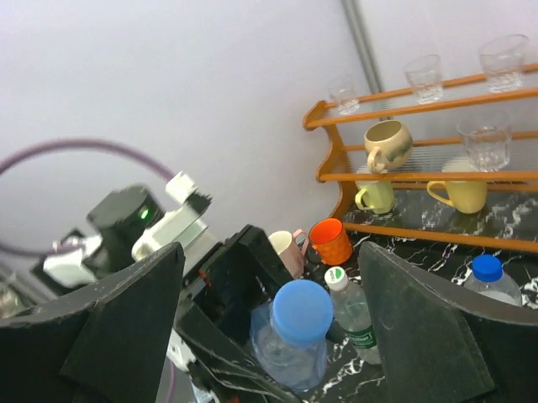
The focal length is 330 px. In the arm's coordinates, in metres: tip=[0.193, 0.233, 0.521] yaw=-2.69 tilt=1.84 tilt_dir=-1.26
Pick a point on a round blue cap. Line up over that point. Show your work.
Round blue cap: at (303, 312)
Spot straight below the gripper: (311, 314)
Gap right in the picture ≈ -0.004 m
Gap up in the picture ≈ 0.002 m
Picture right, in the arm's axes = (cos(yaw), sin(yaw)) = (cos(-2.69), sin(-2.69)) = (-0.900, -0.436)
Picture up, in the arm's axes = (-sin(yaw), cos(yaw)) = (0.436, -0.900)
Move = gap right · picture right + gap up · picture up = -0.004 · (-0.900, -0.436) + 0.002 · (0.436, -0.900) = (0.004, 0.000) m
Target = tip + move = (0.193, 0.233) + (0.004, 0.000) = (0.197, 0.233) m
Length of the move = √(0.004² + 0.000²) = 0.004 m
Lined up to begin with (within 0.02 m)? 0.004 < 0.02, so yes
